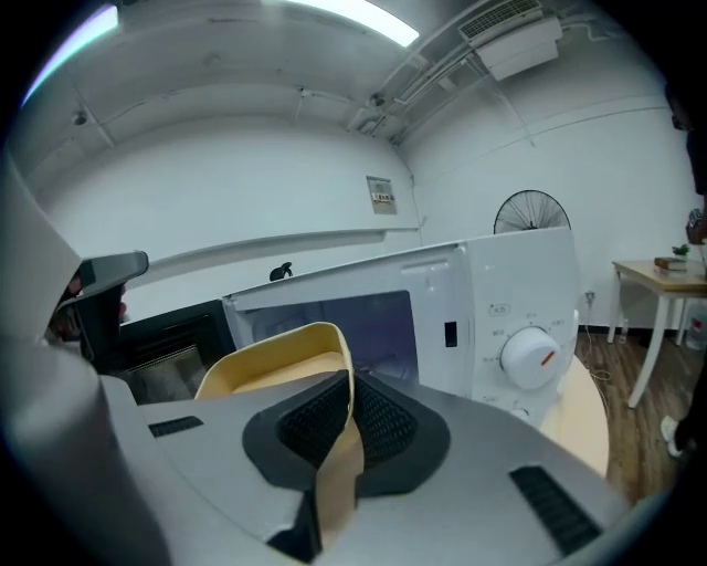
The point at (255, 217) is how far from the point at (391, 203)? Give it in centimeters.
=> 181.5 centimeters
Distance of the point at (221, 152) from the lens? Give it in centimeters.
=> 116.5 centimeters
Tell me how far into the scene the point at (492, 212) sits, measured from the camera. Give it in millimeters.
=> 1591 millimeters
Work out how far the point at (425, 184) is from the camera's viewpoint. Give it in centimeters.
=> 225.9 centimeters
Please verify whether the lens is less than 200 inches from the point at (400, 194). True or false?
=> true
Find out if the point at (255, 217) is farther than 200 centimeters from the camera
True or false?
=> false
